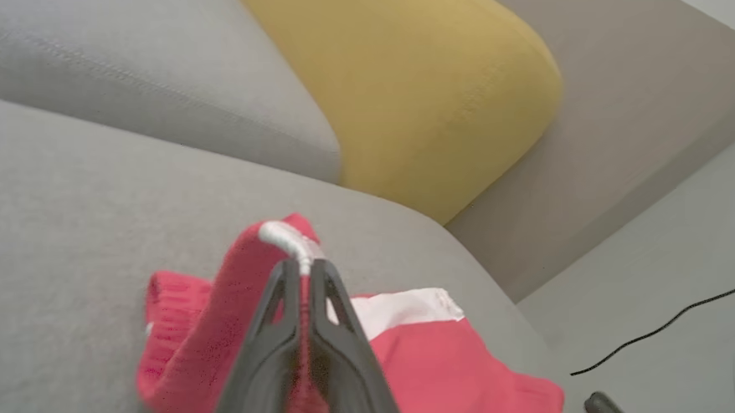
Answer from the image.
Is point 238,111 farther from the camera than point 275,191, or is it the other way around? Point 238,111
Give the depth of point 156,334 relative to the camera. Use cm. No need to be exact. Roughly 15 cm
What's the distance to point 724,282 from the camera position (cm)? No need to be exact. Roughly 93 cm
Check if point 570,289 is closer to camera than point 641,61. (Y/N) N
Depth of point 239,17 from the viewer (cm)? No need to be exact. Roughly 83 cm
Point 238,111 and point 641,61: distance (cm)? No need to be exact. Roughly 76 cm
